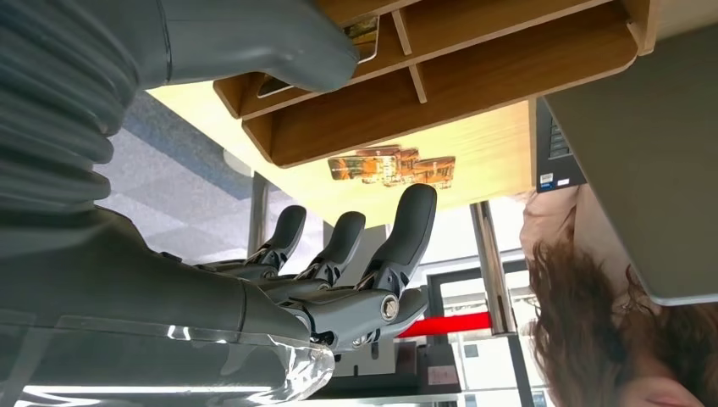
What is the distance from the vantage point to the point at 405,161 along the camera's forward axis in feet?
1.580

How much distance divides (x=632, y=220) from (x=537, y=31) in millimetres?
116

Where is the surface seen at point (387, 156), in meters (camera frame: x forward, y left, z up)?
(0.465, -0.037, 0.066)

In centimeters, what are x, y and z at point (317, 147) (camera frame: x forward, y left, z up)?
(21.5, 2.3, 3.6)

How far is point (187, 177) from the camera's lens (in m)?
1.907

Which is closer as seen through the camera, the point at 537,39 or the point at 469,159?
the point at 537,39

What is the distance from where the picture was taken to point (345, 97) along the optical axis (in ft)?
0.723

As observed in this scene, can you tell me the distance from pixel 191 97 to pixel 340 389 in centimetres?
80.6

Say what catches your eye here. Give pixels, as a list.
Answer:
- card (366, 44)

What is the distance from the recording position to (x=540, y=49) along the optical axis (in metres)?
0.182

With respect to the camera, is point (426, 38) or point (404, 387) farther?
point (404, 387)

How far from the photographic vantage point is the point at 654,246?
18.8 centimetres

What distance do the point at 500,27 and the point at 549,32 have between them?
0.129 feet

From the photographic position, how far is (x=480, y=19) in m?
0.170

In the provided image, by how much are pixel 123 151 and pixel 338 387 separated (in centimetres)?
146.6

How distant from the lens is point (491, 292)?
1.062 meters

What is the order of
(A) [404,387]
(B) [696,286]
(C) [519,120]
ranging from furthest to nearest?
(A) [404,387] → (C) [519,120] → (B) [696,286]

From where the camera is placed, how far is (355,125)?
8.24 inches
